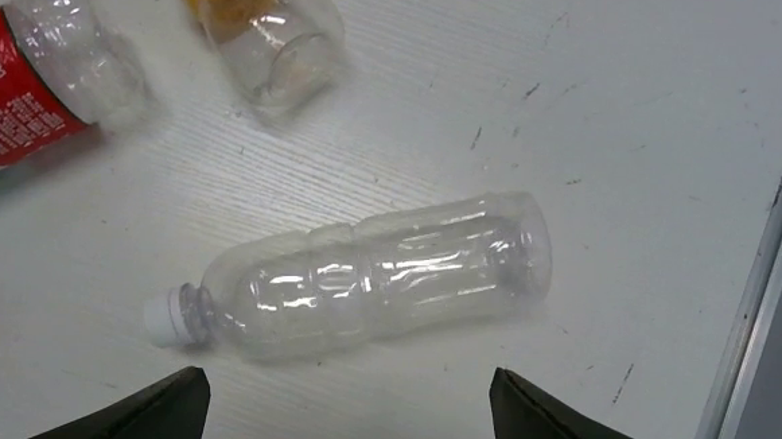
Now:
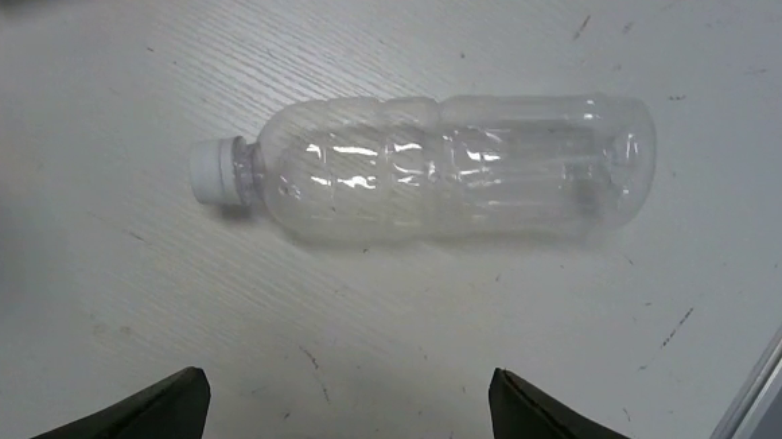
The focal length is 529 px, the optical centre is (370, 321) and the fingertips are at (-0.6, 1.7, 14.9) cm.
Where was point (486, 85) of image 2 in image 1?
[402, 201]
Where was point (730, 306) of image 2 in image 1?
[666, 355]
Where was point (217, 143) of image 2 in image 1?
[167, 292]
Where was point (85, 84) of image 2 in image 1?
[51, 260]
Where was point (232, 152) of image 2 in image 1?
[180, 298]
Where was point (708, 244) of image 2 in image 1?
[629, 303]
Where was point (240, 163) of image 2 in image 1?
[189, 306]
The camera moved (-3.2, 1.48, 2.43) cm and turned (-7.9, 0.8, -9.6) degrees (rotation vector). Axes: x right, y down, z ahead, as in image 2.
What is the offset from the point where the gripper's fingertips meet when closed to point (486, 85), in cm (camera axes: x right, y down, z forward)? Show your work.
In image 1: (402, 201)
Lens distortion: small
Corrected for the turn = (402, 201) rotated by (7.9, -0.8, 9.6) degrees = (422, 129)
Disparity in x = 422 − 486 = -64 px
Pixels from centre = 422 − 370 = 52 px
Depth = (focal length × move right − pixels from centre × move ahead) ÷ disparity = (529 × (-3.2) − 52 × 2.43) ÷ (-64) = (-1692.8 − 126.36) ÷ (-64) = -1819.16 ÷ (-64) = 28.4 cm
Right of the camera = (x − centre x) × depth ÷ focal length = (486 − 370) × 28.4 ÷ 529 = 6.2 cm
Down from the camera = (y − centre y) × depth ÷ focal length = (85 − 321) × 28.4 ÷ 529 = -12.7 cm
From the fingertips = (right, down, depth) − fingertips = (6.2, -12.7, 28.4) − (-0.6, 1.7, 14.9) = (6.8, -14.4, 13.5) cm
Between the fingers? no
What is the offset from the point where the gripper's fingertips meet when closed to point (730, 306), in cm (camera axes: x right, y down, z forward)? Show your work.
In image 1: (666, 355)
Lens distortion: small
Corrected for the turn = (666, 355) rotated by (7.9, -0.8, 9.6) degrees = (651, 330)
Disparity in x = 651 − 730 = -79 px
Pixels from centre = 651 − 370 = 281 px
Depth = (focal length × move right − pixels from centre × move ahead) ÷ disparity = (529 × (-3.2) − 281 × 2.43) ÷ (-79) = (-1692.8 − 682.83) ÷ (-79) = -2375.63 ÷ (-79) = 30.1 cm
Right of the camera ≈ 20.8 cm
Down from the camera ≈ -0.9 cm
From the fingertips = (right, down, depth) − fingertips = (20.8, -0.9, 30.1) − (-0.6, 1.7, 14.9) = (21.4, -2.6, 15.2) cm
Between the fingers? no
